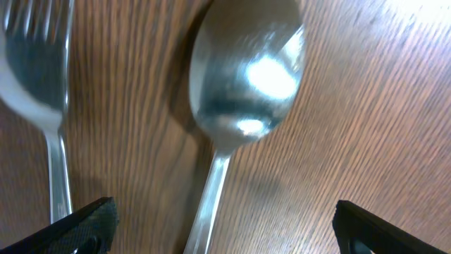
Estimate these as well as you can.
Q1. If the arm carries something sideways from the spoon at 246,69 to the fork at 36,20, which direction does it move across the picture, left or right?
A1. left

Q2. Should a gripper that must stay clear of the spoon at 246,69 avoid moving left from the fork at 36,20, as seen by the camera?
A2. no

